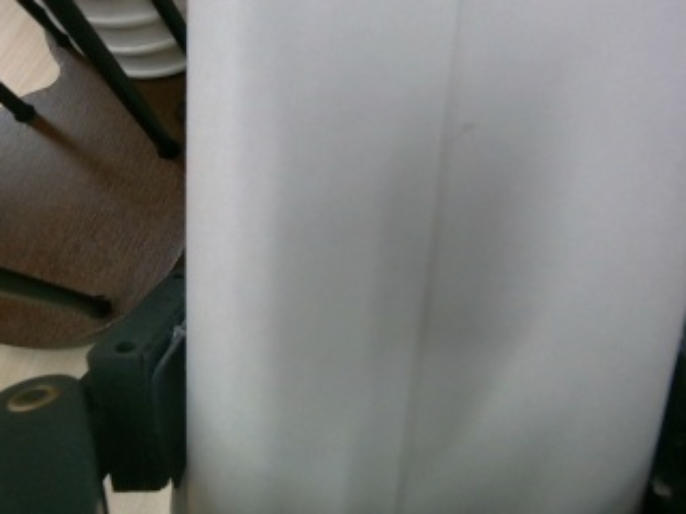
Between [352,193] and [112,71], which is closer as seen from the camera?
[352,193]

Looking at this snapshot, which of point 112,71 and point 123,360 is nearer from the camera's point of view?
point 123,360

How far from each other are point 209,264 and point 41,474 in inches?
1.10

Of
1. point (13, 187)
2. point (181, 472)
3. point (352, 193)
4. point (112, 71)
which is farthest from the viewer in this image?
point (13, 187)

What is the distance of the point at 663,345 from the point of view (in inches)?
2.32

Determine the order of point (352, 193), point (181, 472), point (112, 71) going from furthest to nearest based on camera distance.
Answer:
point (112, 71) → point (181, 472) → point (352, 193)

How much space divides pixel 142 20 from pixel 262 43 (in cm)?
14.4

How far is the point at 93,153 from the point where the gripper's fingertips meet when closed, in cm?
13.9

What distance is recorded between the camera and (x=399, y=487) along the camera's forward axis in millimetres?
58

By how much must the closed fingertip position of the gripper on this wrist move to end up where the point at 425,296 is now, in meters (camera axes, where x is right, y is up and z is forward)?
(-0.001, 0.003, -0.061)

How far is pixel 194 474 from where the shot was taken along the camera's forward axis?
0.066 m

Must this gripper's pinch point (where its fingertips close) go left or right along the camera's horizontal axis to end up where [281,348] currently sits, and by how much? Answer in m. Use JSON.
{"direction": "left", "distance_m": 0.018}

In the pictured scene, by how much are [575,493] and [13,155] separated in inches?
8.51

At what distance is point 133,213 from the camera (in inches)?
6.94

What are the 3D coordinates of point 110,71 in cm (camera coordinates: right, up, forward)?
(-6.9, 5.5, 13.8)

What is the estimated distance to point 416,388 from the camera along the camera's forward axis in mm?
55

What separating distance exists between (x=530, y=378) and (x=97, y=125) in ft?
0.630

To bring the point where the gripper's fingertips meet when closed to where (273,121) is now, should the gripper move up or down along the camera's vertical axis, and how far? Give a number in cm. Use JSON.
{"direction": "up", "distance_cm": 2.2}

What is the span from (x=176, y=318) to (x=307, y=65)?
45 mm

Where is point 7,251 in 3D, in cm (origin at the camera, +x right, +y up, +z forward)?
(-12.5, 0.2, 17.3)

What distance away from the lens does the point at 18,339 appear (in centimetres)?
16.4

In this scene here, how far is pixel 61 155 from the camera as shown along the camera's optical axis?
0.184 meters

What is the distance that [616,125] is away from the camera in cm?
5.0

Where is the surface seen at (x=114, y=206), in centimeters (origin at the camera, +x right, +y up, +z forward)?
(-8.7, 1.9, 17.7)

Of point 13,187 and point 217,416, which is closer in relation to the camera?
point 217,416

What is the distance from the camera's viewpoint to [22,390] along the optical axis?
63mm

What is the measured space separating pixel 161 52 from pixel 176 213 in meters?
0.063
